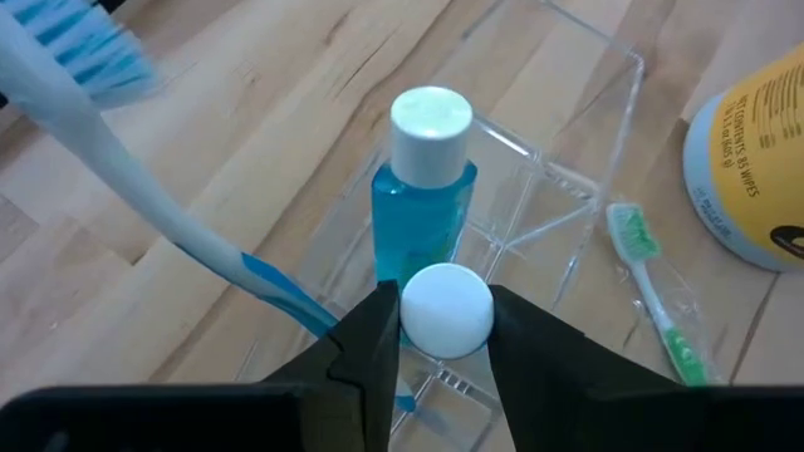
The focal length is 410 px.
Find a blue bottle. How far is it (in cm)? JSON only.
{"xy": [422, 183], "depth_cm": 12.4}
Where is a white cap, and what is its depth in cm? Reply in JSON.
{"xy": [431, 111], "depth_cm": 11.5}
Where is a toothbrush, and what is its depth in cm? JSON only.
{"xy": [637, 249], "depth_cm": 19.7}
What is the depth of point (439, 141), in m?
0.112
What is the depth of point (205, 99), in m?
0.201
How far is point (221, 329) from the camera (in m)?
0.180
